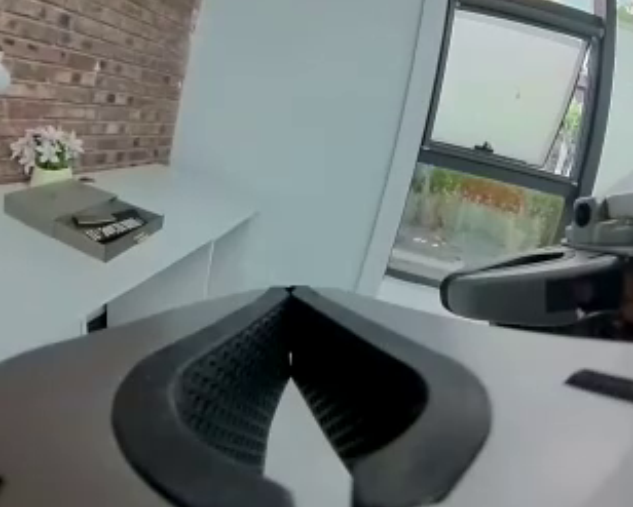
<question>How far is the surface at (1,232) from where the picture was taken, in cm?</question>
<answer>I'd estimate 49.5 cm.</answer>
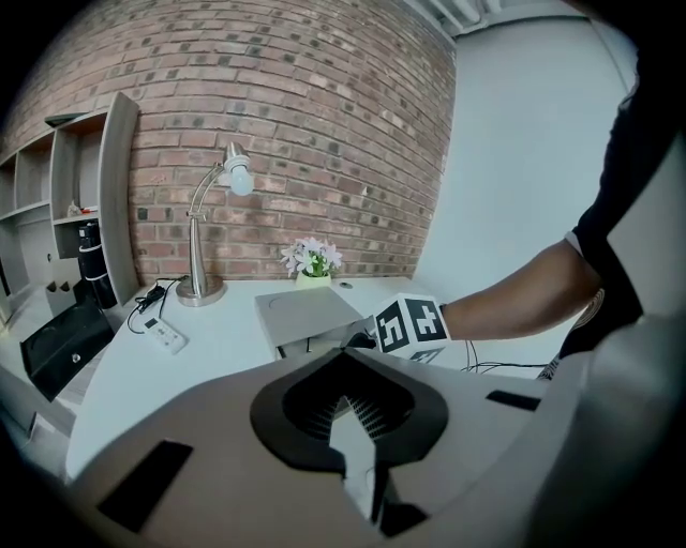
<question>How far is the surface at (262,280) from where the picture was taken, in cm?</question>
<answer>I'd estimate 57.8 cm.</answer>
